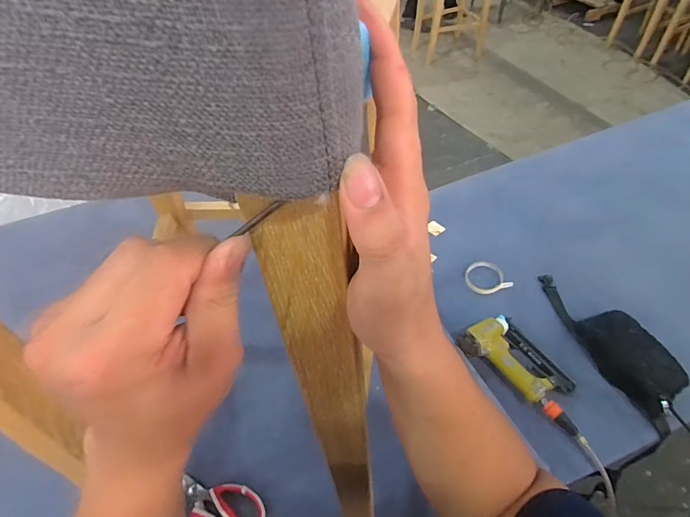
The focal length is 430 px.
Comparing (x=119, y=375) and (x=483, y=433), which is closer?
(x=119, y=375)

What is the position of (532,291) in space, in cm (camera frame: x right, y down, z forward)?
(41.5, 7.3, 90.6)

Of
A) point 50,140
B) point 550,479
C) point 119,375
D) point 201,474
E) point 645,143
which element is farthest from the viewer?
point 645,143

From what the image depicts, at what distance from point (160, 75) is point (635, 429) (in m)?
0.881

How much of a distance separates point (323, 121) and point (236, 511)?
665 millimetres

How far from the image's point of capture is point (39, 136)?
0.149 metres

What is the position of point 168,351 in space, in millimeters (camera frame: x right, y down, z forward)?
(-78, 42, 197)

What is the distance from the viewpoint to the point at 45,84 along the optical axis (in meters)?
0.132

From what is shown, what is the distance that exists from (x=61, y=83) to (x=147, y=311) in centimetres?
8.5

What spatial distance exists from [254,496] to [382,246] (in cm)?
62.4

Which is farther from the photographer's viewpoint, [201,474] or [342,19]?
[201,474]

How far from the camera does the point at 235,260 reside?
19.5cm

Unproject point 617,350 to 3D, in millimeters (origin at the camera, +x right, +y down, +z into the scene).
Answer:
(500, 168, 738)

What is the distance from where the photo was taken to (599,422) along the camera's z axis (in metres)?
0.723

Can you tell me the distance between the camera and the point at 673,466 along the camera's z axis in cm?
134.4

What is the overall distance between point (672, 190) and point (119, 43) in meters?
1.627

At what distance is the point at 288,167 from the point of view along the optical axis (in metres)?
0.155

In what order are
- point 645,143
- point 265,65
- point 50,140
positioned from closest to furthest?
point 265,65, point 50,140, point 645,143

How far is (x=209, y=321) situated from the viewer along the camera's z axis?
203mm

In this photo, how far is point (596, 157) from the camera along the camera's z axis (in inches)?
55.76

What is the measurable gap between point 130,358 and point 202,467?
0.602 meters

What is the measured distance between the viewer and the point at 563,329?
33.58 inches

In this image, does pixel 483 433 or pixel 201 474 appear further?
pixel 201 474
